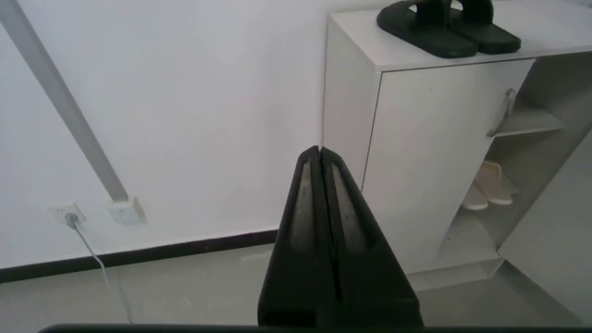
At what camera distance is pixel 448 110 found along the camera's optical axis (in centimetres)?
44.3

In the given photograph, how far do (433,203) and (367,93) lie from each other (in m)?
0.308

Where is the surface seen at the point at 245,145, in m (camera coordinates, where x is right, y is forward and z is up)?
(-0.117, 0.735, 0.058)

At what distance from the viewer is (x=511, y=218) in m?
0.762

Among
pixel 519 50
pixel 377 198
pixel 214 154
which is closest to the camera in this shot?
pixel 519 50

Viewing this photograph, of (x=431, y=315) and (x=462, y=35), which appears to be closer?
(x=462, y=35)

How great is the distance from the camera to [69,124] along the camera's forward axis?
1.993 ft

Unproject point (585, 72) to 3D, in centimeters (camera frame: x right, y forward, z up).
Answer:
(55.6, 56.3, 18.4)

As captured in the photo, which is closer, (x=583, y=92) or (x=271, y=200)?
(x=583, y=92)

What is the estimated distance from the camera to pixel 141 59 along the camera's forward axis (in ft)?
1.868

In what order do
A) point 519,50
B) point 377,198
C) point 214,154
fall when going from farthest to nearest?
point 214,154 > point 377,198 > point 519,50

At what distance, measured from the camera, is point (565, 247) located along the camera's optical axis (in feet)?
2.131

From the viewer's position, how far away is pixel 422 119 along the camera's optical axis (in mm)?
443

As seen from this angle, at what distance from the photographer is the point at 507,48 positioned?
15.64 inches

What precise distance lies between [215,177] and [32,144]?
0.389 meters

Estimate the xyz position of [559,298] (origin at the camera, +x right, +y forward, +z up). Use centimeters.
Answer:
(63.1, 70.1, -30.6)

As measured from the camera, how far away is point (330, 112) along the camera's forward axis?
0.639 m

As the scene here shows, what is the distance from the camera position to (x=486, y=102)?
0.447 metres

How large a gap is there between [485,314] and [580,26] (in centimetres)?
75.7

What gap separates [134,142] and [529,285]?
1.191 m

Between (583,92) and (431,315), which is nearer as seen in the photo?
(583,92)

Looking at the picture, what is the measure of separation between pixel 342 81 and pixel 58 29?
0.501 metres

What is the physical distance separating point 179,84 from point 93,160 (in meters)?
0.271
